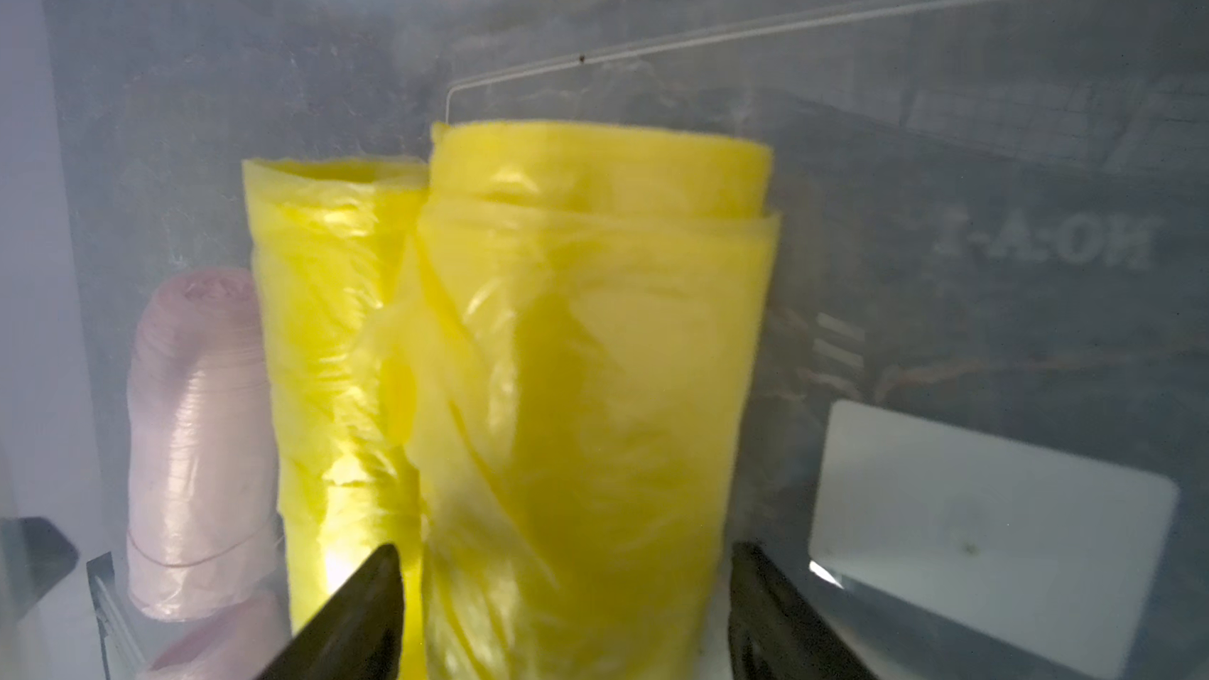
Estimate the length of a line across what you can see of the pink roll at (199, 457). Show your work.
True span ≈ 13.6 cm
Opposite edges: (195, 271), (204, 616)
Apparent span = √((204 − 195)² + (616 − 271)²) = 345 px
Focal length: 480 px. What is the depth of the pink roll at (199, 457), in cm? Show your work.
Distance from the camera = focal length × true span ÷ apparent span = 480 × 13.6 ÷ 345 = 18.9 cm
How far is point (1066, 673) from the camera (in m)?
0.07
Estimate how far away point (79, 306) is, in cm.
39.5
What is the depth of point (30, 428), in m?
0.41
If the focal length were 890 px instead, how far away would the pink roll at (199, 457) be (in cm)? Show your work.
Distance from the camera = focal length × true span ÷ apparent span = 890 × 13.6 ÷ 345 = 35.1 cm
